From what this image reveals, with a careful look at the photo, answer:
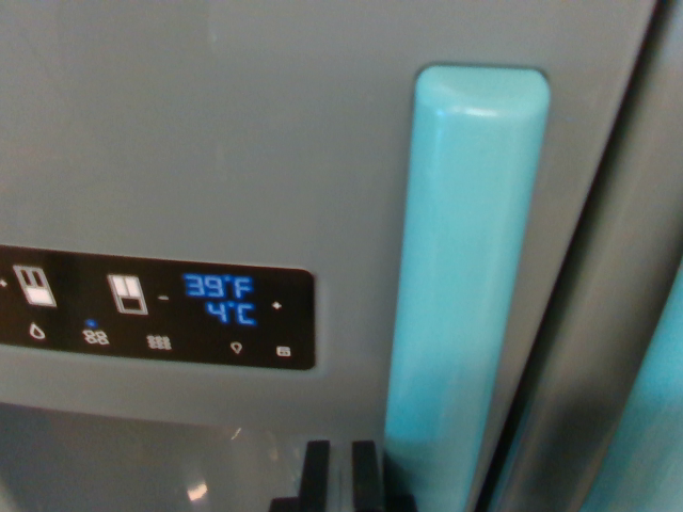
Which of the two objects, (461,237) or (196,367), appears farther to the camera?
(196,367)

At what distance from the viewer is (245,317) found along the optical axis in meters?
0.15

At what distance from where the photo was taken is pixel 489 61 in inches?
4.58

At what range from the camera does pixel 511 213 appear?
0.375 ft

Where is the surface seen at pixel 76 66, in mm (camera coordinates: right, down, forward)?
(-52, -38, 126)

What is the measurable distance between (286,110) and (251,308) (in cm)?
5.0

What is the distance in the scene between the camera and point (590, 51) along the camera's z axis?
0.11 metres

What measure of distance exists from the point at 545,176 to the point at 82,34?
0.300ft

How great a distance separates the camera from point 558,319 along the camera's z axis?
0.458 ft

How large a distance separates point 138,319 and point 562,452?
10.6cm

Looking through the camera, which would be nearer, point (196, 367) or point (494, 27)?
point (494, 27)

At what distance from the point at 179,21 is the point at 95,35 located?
17 millimetres

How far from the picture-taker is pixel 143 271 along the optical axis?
15.1cm

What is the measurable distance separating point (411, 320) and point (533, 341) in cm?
3.7

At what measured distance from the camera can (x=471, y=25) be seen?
4.46 inches

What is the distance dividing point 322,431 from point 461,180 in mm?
89

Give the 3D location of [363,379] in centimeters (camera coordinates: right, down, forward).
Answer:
(0.4, 2.9, 16.1)

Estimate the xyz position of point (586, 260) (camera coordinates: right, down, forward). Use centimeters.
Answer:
(4.8, 0.0, 13.2)

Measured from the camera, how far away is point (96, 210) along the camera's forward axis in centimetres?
14.3

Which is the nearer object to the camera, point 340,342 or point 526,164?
point 526,164

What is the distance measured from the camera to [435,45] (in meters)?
0.12
